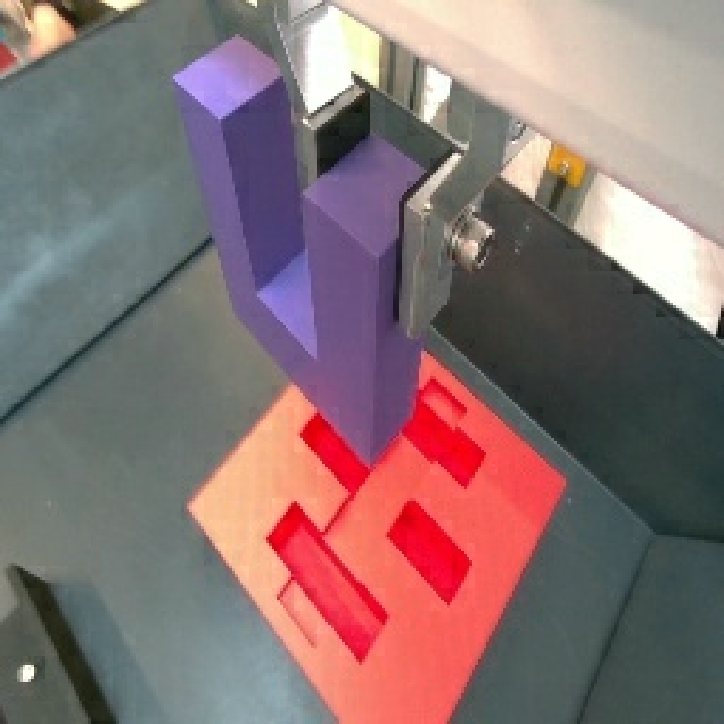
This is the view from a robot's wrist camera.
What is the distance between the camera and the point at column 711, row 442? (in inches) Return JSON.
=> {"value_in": 14.1}
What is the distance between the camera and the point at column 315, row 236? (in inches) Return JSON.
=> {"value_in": 5.5}
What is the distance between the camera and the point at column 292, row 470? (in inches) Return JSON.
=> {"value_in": 15.0}
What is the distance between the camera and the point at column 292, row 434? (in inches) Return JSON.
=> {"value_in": 15.6}
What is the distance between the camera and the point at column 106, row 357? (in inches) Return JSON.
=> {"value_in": 19.3}
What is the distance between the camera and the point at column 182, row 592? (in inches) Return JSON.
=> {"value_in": 15.3}
